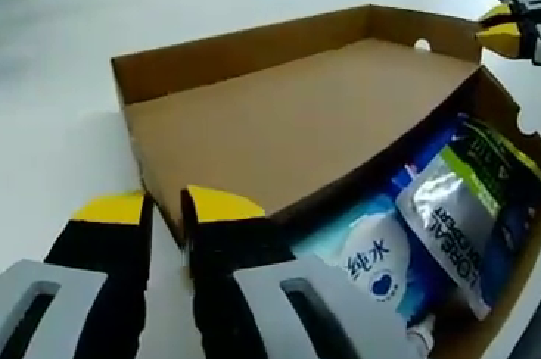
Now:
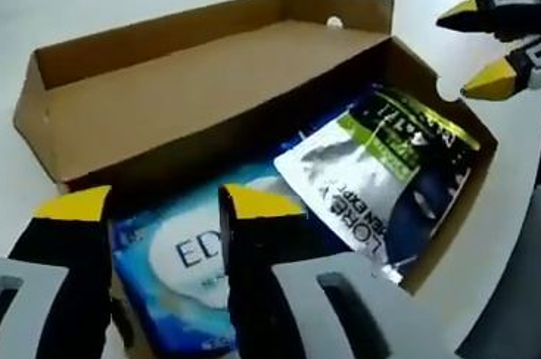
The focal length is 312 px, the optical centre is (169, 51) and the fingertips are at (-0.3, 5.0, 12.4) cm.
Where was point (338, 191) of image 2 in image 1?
[447, 228]
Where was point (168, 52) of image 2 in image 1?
[258, 68]
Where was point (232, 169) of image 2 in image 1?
[351, 207]
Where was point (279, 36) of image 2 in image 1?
[363, 55]
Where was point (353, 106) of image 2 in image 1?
[449, 138]
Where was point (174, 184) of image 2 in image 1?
[294, 223]
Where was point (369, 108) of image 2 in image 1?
[463, 140]
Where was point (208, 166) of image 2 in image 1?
[329, 205]
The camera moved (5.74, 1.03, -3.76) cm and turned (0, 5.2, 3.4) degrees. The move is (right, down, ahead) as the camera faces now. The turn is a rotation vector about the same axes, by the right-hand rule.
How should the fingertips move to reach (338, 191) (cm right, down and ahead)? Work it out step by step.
Match in image 1: (447, 228)
Lens distortion: too large to triangulate
Depth by eye ≈ 15.7 cm
Right of the camera ≈ 10.3 cm
Down from the camera ≈ 8.6 cm
Offset = (right, down, depth) - fingertips = (10.3, 8.6, 15.7) - (-0.3, 5.0, 12.4) = (10.6, 3.6, 3.3) cm
Between the fingers? no
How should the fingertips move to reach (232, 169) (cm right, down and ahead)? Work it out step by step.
Match in image 1: (351, 207)
Lens distortion: too large to triangulate
Depth by eye ≈ 20.3 cm
Right of the camera ≈ 4.3 cm
Down from the camera ≈ 8.2 cm
Offset = (right, down, depth) - fingertips = (4.3, 8.2, 20.3) - (-0.3, 5.0, 12.4) = (4.6, 3.2, 7.9) cm
Between the fingers? no
